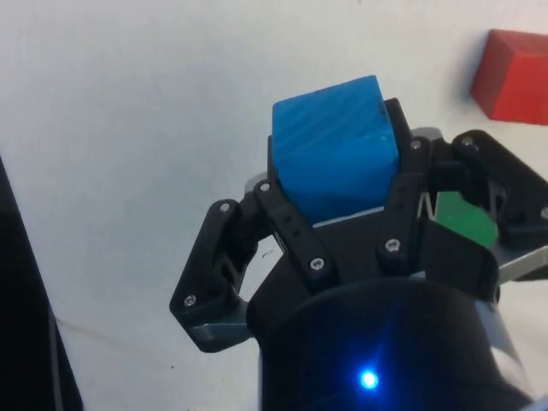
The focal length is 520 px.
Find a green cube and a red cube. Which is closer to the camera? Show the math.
Green cube: pixel (466, 218), depth ≈ 42.4 cm
Red cube: pixel (512, 77), depth ≈ 35.4 cm
Compare the depths: 35.4 < 42.4
Closer: red cube
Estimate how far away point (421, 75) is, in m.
0.40
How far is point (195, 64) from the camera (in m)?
0.41
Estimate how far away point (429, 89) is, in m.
0.41
